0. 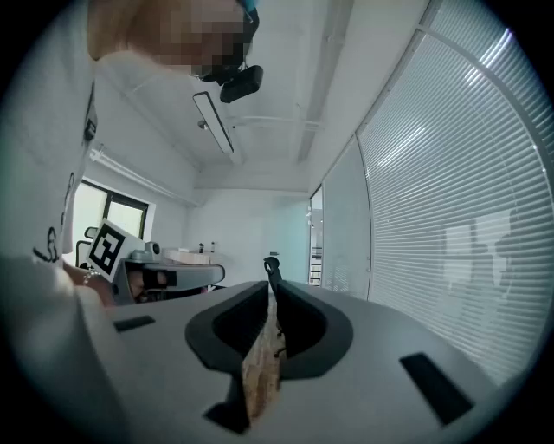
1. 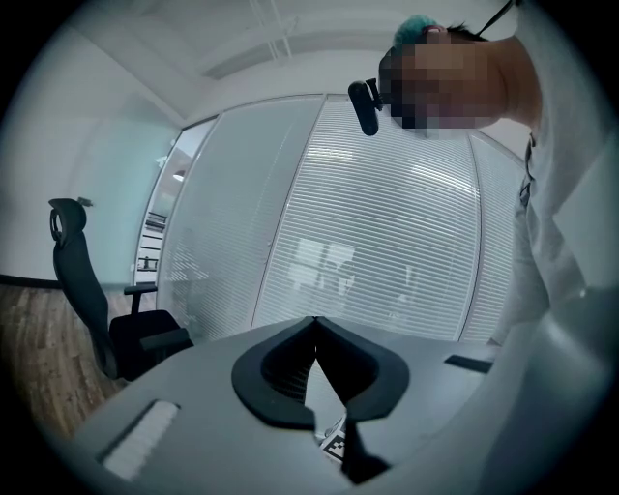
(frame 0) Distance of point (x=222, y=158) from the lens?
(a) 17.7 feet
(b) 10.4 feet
(b)
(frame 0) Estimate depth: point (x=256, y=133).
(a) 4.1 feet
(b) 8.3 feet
(b)
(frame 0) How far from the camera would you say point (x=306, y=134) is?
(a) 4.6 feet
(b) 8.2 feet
(b)
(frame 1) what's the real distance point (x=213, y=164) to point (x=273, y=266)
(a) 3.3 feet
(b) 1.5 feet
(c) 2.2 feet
(a)
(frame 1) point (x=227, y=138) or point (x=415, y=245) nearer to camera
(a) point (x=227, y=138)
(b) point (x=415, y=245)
(b)
